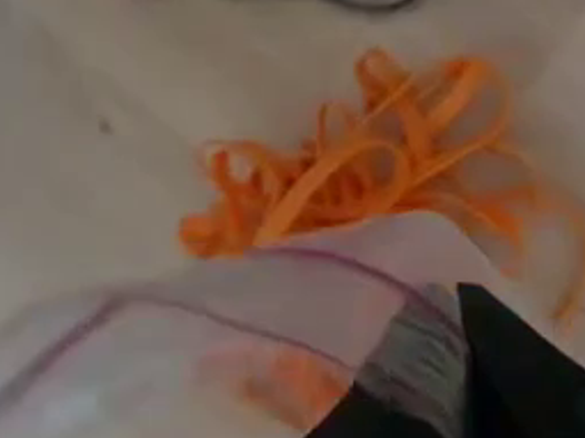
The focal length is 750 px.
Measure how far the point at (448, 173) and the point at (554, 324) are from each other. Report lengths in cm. 6.3
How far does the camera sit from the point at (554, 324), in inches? 9.6
